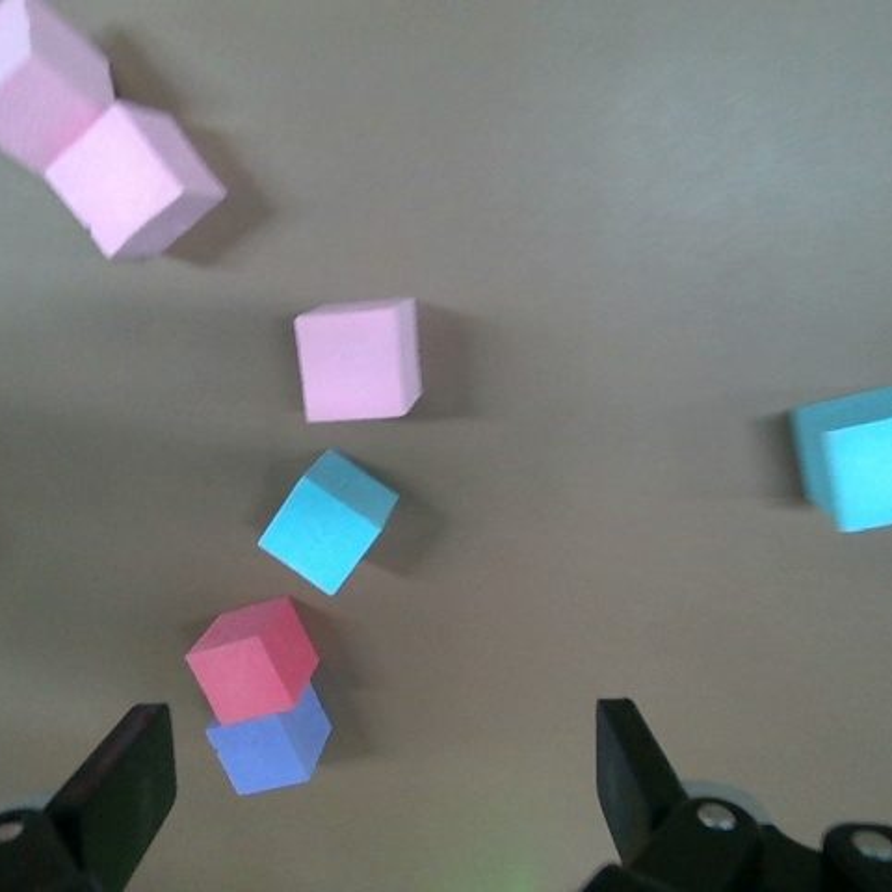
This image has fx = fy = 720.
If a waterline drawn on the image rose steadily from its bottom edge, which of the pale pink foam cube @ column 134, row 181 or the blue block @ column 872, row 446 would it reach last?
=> The pale pink foam cube.
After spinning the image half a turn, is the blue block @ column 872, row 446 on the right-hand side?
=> No.
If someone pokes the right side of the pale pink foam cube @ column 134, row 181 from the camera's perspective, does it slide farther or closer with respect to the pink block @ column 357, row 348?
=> Farther.
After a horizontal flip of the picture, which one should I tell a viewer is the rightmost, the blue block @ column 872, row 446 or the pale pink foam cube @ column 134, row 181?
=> The pale pink foam cube.
